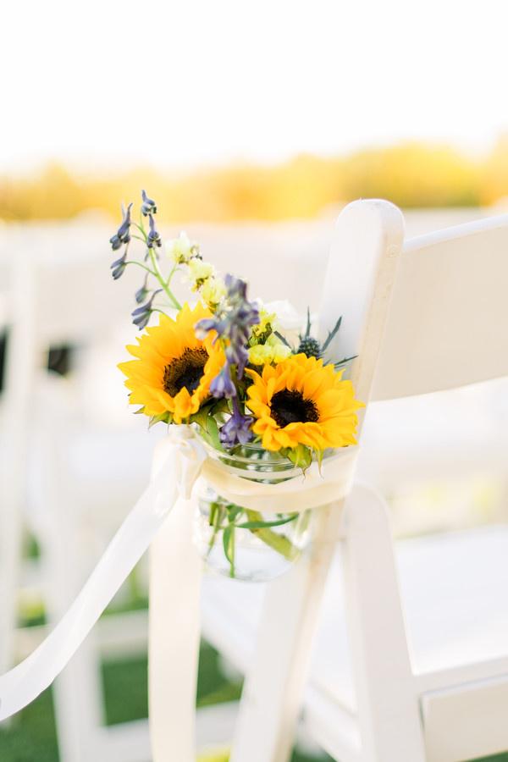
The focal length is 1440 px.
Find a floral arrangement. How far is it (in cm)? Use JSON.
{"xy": [229, 370], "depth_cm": 106.4}
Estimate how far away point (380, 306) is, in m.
1.114
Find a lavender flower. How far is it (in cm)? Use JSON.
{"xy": [231, 332], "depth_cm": 105.3}
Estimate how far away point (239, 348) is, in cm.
106.6
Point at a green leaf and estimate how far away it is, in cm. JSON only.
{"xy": [266, 523], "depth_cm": 126.1}
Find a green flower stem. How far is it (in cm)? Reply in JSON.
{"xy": [157, 267], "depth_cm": 119.6}
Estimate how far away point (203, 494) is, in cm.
128.2
